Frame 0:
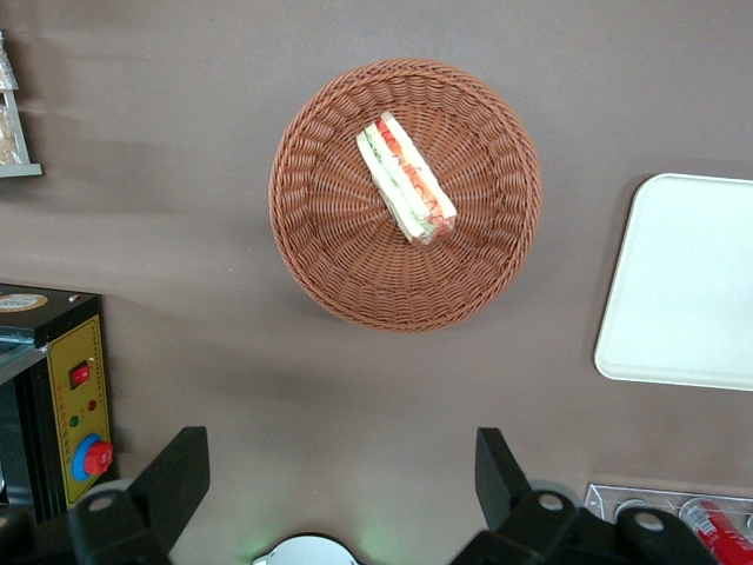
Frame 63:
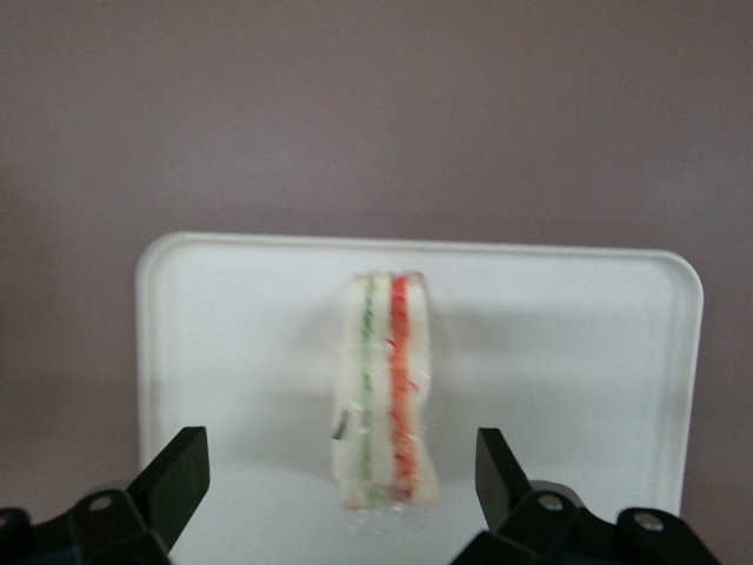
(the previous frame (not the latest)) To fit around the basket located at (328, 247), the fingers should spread 290 mm.
